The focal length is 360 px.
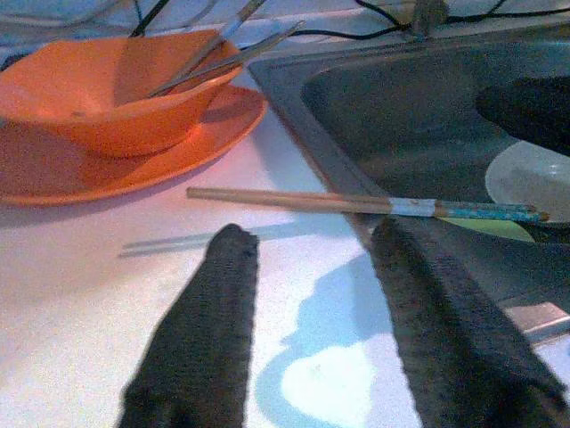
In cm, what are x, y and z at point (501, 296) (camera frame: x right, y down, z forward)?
(10.5, 4.0, 17.6)

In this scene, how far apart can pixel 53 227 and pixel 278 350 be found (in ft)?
0.547

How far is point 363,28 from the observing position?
530 millimetres

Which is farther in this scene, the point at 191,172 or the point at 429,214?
the point at 191,172

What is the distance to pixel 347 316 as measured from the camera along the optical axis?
17.2 cm

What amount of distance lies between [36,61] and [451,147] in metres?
0.566

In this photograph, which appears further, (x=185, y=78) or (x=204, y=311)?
(x=185, y=78)

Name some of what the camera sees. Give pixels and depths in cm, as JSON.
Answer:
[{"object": "single wooden chopstick", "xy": [357, 203], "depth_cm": 21.5}]

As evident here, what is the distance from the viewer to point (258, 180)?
26.1cm

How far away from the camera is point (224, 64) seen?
0.280m

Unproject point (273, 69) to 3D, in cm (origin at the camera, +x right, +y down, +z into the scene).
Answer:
(-1.8, -18.0, 44.1)

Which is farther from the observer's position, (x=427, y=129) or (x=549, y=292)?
(x=427, y=129)

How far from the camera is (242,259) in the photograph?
0.090 m

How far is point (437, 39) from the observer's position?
20.64 inches

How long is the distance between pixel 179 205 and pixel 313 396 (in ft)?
0.489

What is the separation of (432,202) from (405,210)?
2.1 centimetres

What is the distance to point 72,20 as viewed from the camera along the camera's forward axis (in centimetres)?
41.7

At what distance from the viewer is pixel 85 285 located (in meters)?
0.191
